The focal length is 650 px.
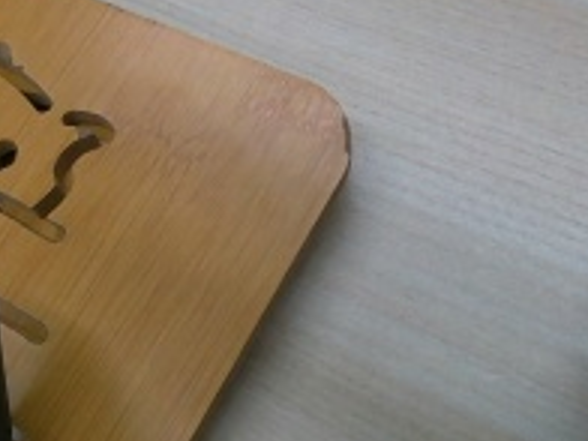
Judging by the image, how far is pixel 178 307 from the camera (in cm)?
9.1

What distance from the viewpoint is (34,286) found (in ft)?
0.308

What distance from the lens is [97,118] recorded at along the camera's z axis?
0.346ft

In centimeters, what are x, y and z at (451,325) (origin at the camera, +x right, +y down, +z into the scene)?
(2.6, 1.7, 10.7)

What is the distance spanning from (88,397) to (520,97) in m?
0.092

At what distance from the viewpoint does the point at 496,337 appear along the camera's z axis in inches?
4.17

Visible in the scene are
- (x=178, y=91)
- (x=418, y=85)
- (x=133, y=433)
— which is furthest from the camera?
(x=418, y=85)

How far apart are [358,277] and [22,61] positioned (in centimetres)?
6.9

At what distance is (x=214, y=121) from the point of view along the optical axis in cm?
10.3

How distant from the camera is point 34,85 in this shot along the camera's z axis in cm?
11.0

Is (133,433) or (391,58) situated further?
(391,58)

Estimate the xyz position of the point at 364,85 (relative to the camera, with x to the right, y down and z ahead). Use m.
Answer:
(0.013, -0.026, 0.128)

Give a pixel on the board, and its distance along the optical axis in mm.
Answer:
[124, 259], 94 mm

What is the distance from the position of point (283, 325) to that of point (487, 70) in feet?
0.205

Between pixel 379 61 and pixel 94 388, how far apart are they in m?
0.082

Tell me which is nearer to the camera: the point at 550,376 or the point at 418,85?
the point at 550,376

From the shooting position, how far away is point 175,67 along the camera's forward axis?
0.108 m

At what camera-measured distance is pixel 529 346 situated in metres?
0.105
